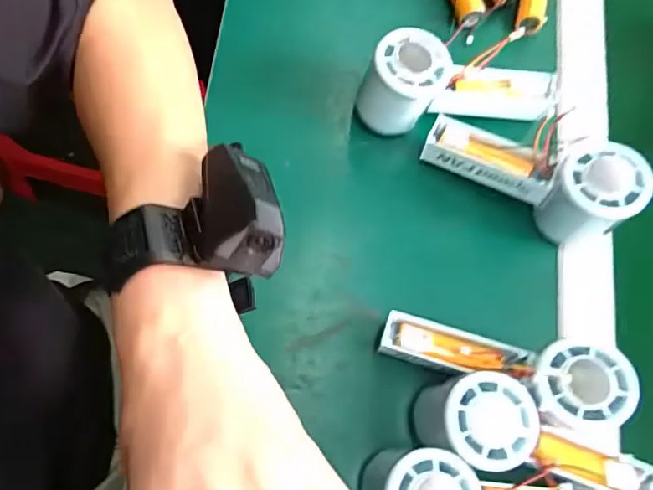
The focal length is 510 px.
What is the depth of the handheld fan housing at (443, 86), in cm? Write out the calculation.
Opposite edges: (357, 93), (555, 91)
Real size ≈ 15.6 cm
Size in pixels = √((555 − 357)² + (93 − 91)²) = 198 px
Distance from the camera = focal length × real size / size in pixels = 510 × 15.6 / 198 = 40.2 cm
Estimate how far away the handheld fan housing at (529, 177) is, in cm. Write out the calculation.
Opposite edges: (420, 158), (652, 194)
Real size ≈ 17.8 cm
Size in pixels = √((652 − 420)² + (194 − 158)²) = 235 px
Distance from the camera = focal length × real size / size in pixels = 510 × 17.8 / 235 = 38.6 cm
